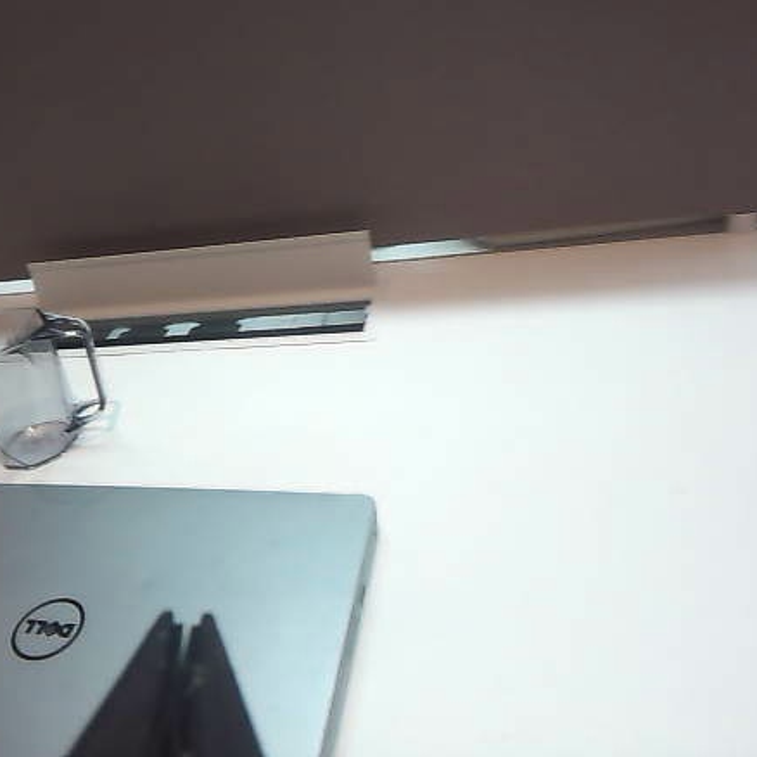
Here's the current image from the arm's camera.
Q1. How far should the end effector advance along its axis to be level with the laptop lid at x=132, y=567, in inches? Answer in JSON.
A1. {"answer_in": 9.9}

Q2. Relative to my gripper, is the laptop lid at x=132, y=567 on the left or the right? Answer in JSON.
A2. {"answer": "left"}

